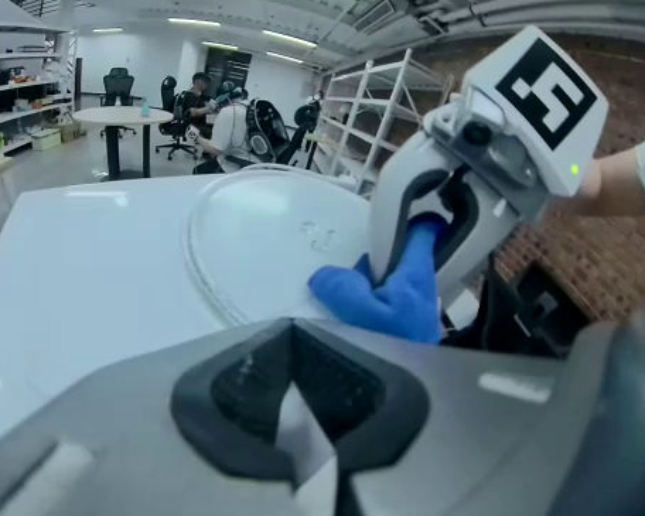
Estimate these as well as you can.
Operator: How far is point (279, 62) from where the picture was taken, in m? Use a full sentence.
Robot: From the lens, point (279, 62) is about 3.712 meters away.
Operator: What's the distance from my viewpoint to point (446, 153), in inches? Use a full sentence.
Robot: The distance from the camera to point (446, 153) is 4.7 inches.
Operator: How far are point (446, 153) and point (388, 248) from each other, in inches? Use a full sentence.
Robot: The segment joining point (446, 153) and point (388, 248) has a length of 2.8 inches.
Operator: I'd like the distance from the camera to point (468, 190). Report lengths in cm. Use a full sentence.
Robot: Point (468, 190) is at a depth of 12.2 centimeters.
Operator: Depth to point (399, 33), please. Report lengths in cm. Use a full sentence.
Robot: Relative to the camera, point (399, 33) sits at a depth of 181.9 centimeters.
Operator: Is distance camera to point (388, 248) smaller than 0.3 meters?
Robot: yes
